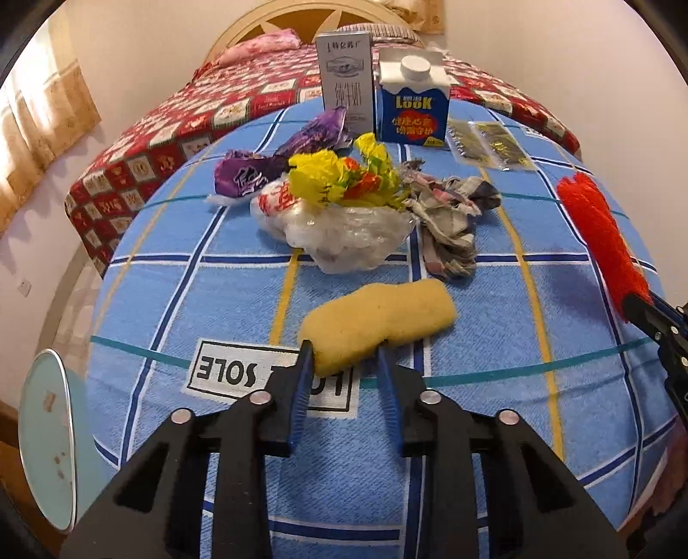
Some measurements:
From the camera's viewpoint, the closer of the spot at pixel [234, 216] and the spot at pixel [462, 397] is the spot at pixel [462, 397].
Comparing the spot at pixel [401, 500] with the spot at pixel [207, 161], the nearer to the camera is the spot at pixel [401, 500].
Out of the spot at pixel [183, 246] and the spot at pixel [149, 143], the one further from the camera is the spot at pixel [149, 143].
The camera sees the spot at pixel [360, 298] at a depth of 0.122 m.
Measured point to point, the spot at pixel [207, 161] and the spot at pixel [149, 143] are 0.421 m apart.
